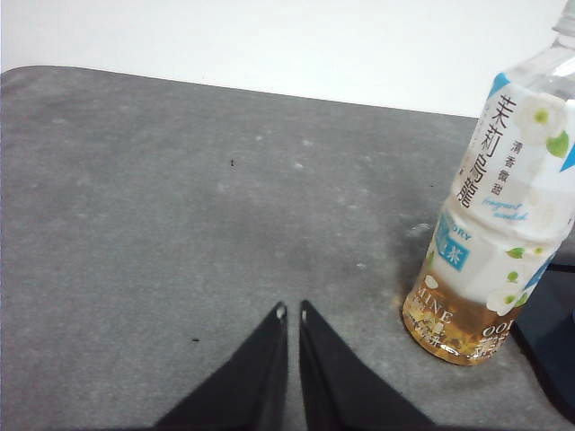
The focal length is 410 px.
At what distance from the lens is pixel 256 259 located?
12.89 inches

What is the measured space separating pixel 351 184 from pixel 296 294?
0.635ft

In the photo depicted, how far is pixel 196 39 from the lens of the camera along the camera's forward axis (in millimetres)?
643

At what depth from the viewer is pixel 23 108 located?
0.51 metres

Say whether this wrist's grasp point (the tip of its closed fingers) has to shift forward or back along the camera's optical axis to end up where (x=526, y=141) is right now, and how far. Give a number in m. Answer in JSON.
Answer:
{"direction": "forward", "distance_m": 0.059}

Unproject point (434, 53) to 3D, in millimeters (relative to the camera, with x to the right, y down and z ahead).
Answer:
(225, -262, 659)

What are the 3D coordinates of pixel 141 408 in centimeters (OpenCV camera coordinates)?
(-8.0, 10.1, 21.5)

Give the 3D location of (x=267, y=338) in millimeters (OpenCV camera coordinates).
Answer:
(-6, 29, 96)

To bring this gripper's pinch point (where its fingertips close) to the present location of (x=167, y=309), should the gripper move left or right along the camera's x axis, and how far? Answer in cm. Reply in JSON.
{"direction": "left", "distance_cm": 8.5}

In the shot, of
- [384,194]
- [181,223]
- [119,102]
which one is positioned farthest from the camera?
[119,102]

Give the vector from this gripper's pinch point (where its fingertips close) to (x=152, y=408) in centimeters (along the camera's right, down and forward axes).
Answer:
(-7.6, 7.1, 9.2)

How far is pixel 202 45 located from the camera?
0.65m

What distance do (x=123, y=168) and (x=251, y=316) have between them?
23.2cm

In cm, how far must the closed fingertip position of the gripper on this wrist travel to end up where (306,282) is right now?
19.0

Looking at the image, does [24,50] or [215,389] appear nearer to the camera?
[215,389]

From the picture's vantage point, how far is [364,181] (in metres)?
0.47

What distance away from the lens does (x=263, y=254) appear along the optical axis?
0.33 metres

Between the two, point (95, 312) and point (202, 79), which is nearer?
point (95, 312)

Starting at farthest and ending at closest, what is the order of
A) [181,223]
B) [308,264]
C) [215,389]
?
[181,223], [308,264], [215,389]

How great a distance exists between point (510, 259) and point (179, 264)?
0.22 m

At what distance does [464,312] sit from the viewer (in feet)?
0.78

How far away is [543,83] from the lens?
0.579ft

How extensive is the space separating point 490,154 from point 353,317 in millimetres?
146

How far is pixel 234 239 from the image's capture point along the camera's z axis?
1.128ft

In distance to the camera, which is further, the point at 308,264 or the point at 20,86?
the point at 20,86

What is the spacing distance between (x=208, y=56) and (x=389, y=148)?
33.0cm

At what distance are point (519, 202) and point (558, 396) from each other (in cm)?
14.3
